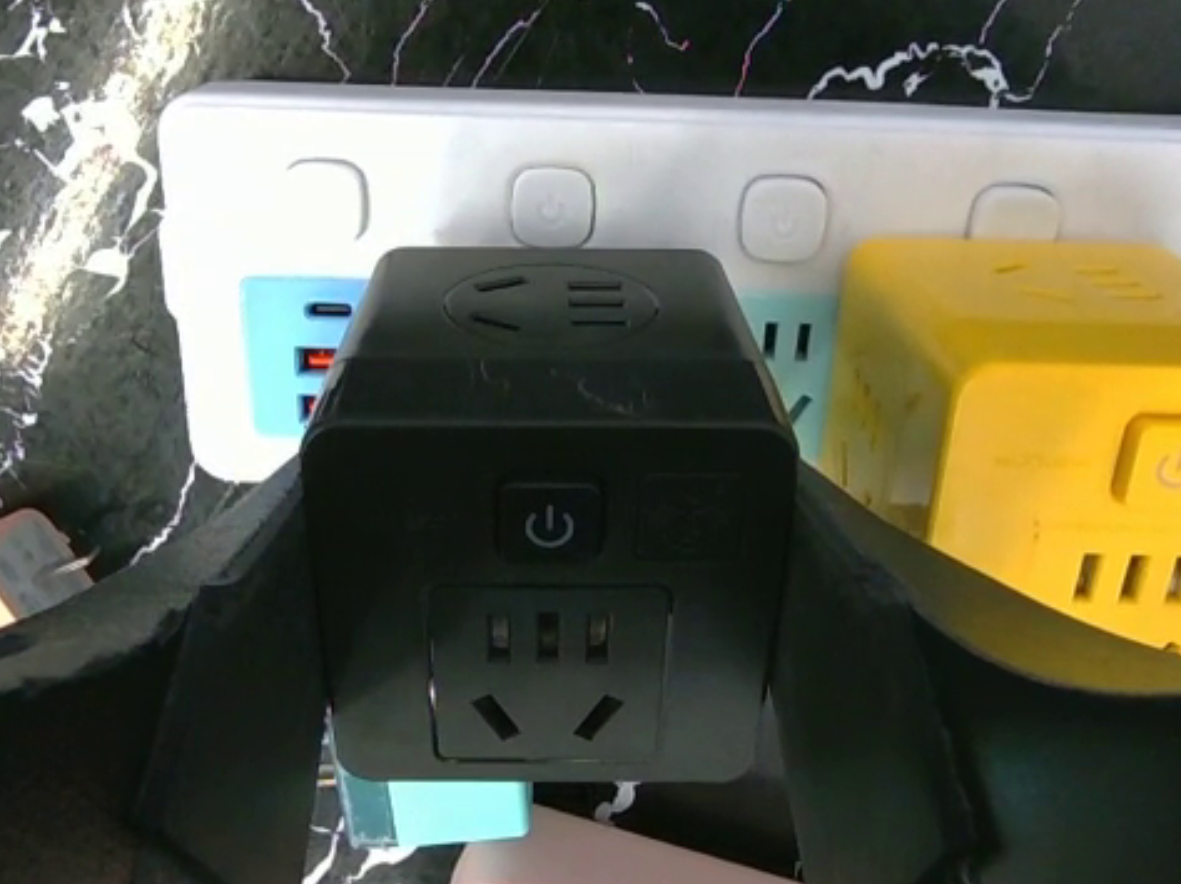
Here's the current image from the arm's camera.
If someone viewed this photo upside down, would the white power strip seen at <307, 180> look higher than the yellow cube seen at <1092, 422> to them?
No.

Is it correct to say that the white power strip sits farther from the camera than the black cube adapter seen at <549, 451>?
Yes.

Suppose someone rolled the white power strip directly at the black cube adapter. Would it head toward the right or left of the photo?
Right.

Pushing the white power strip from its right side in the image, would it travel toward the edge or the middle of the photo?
The edge.

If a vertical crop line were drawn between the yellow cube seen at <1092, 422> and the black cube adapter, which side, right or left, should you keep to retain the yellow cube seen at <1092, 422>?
Right.

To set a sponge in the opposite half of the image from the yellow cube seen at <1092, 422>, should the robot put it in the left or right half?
Left.

